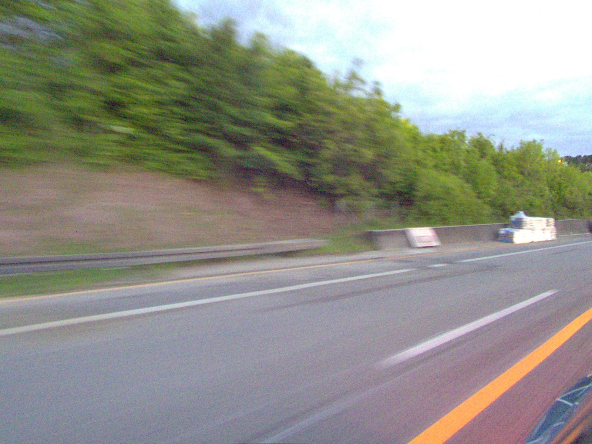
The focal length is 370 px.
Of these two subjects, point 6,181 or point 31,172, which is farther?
point 31,172

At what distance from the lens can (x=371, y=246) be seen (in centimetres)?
1686

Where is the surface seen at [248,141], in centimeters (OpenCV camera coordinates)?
(-270, -433, 2050)

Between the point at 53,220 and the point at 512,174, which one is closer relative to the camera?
the point at 53,220

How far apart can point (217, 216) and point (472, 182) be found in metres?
24.7

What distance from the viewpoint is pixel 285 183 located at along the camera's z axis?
22284 mm

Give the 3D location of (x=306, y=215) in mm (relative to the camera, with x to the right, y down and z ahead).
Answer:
(563, -350, 20047)

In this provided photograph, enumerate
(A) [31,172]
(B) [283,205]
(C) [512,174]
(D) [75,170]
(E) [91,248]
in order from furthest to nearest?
(C) [512,174] → (B) [283,205] → (D) [75,170] → (A) [31,172] → (E) [91,248]

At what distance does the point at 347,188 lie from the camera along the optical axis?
22.6 m

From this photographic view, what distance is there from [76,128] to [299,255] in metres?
11.5

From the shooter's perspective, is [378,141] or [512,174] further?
[512,174]

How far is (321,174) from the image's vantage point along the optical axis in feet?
69.1

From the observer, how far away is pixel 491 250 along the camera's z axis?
19.2 m

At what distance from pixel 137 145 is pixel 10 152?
524 centimetres

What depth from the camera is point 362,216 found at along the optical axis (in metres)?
22.7

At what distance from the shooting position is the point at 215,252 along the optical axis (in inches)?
413

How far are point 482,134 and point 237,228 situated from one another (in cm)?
4074

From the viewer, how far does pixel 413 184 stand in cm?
2585

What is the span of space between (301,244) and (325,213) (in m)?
7.83

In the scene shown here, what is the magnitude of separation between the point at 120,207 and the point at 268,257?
6.17 m

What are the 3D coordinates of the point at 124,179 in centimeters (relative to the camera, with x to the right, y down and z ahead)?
(-749, -177, 1556)

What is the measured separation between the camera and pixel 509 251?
722 inches

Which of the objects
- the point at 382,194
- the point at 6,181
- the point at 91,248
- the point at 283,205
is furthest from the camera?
the point at 382,194
